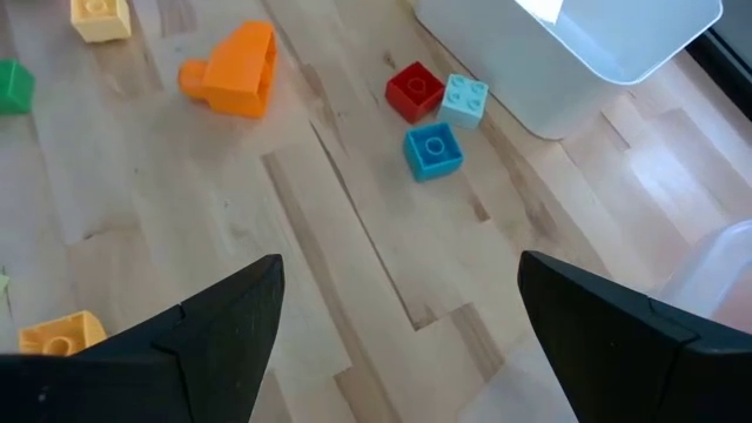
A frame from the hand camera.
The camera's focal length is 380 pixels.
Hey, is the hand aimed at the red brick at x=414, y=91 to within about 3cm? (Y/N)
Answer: N
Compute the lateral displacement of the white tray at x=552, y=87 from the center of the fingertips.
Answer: right by 11.1cm
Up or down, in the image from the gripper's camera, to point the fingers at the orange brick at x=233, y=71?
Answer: up
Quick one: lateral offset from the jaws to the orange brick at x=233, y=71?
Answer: left by 10.7cm
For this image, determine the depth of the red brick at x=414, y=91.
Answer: around 28.9cm
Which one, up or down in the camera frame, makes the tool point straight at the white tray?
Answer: up
